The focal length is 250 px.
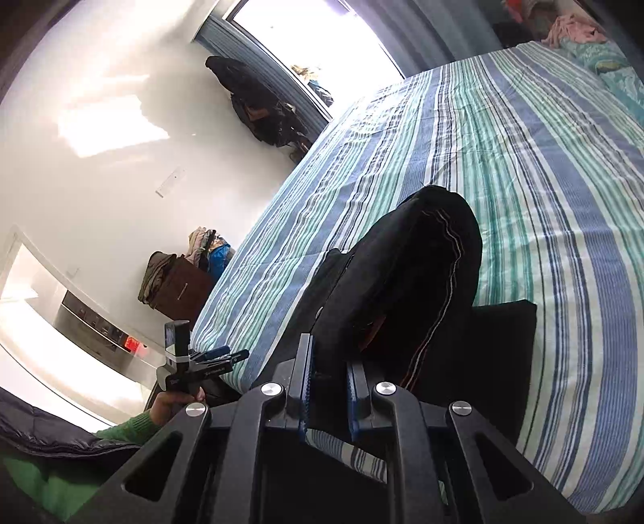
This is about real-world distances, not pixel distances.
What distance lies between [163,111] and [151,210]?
1.052 metres

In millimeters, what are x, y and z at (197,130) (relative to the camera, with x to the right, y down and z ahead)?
(-1266, -1465, 1933)

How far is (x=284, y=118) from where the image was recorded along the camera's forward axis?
2.267 metres

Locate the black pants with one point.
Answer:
[407, 282]

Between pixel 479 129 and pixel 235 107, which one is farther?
pixel 235 107

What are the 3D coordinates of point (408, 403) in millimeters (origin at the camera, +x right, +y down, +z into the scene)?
(26, 38, 64)

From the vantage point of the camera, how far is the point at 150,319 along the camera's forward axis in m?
1.627

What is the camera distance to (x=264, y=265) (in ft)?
2.094

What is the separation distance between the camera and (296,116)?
90.57 inches

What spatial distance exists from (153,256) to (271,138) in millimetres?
1786

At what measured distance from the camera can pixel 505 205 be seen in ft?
0.924

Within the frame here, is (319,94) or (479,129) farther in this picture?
(319,94)

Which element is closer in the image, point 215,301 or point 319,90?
point 215,301

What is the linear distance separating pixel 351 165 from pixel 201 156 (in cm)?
201.0

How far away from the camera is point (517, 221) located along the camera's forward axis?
0.256 metres

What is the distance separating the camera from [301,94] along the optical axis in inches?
91.34

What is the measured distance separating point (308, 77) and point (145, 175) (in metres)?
2.417

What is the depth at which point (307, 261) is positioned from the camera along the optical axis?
500 millimetres
